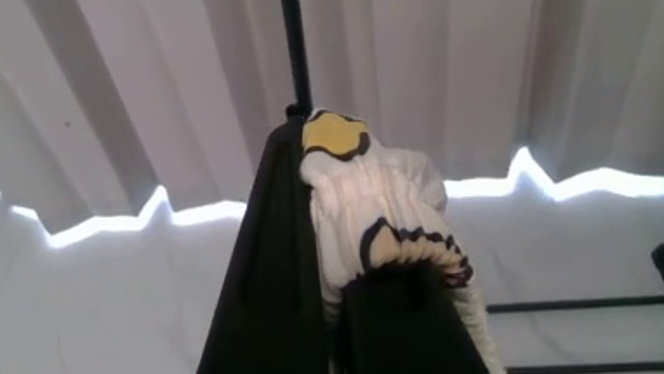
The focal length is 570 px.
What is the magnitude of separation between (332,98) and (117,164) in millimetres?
584

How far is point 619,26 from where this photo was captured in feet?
3.848

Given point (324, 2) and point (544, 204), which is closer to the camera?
point (324, 2)

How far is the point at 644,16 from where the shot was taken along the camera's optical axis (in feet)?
3.815

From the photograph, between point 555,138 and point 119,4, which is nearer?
point 119,4

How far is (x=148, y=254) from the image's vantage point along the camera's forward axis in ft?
4.800

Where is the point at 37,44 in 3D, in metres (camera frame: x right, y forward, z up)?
(-0.609, 1.088, 0.294)

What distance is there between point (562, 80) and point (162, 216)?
104.3cm

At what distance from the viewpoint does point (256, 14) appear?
3.744 ft

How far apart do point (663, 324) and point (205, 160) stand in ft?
3.502

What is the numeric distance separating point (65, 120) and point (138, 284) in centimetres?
45.5

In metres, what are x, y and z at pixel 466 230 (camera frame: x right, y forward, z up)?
(0.324, 1.452, -0.105)

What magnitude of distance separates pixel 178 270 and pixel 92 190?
31.4 cm

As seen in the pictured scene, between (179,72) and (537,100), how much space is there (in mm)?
814

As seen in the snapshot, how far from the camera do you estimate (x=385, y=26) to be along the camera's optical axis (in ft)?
3.791

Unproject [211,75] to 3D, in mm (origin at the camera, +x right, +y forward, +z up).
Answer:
(-260, 1182, 239)

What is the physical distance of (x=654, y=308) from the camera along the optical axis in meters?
1.312

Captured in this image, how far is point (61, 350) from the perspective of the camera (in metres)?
1.330

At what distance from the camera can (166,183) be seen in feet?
4.767

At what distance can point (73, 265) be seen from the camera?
4.786ft
